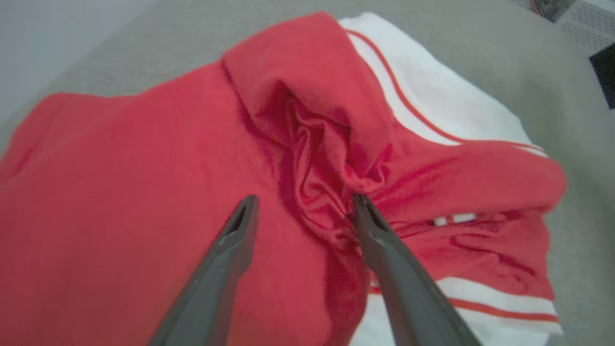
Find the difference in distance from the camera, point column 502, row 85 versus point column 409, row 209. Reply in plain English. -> 0.139 metres farther.
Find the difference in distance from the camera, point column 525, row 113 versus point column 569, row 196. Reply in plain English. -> 0.046 metres farther.
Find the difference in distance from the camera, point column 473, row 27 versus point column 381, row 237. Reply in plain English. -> 0.212 metres farther.
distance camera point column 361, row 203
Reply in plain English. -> It's roughly 0.103 metres from the lens.
